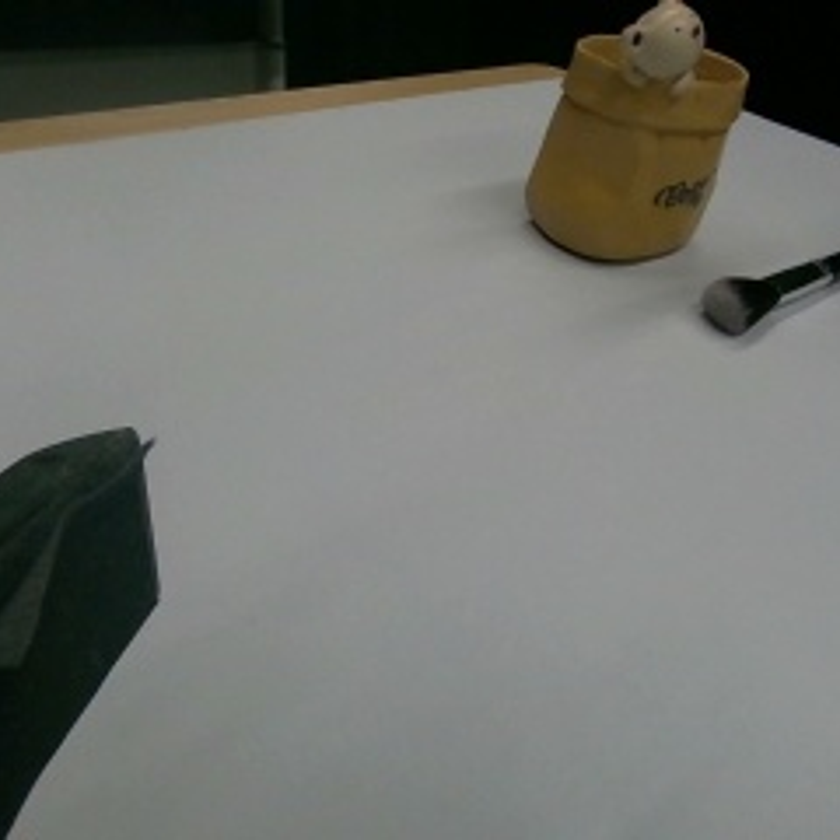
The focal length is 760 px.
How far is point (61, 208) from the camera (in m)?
0.318
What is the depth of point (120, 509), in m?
0.079
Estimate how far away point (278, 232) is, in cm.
32.4
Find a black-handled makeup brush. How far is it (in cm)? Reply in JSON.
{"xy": [740, 299], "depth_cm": 29.4}
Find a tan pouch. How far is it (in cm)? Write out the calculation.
Location: (621, 183)
Endpoints: (549, 119), (715, 176)
Apparent span = √((715 − 549)² + (176 − 119)²) = 176 px
True span ≈ 7.5 cm
Depth = focal length × true span ÷ apparent span = 760 × 7.5 ÷ 176 = 32.4 cm
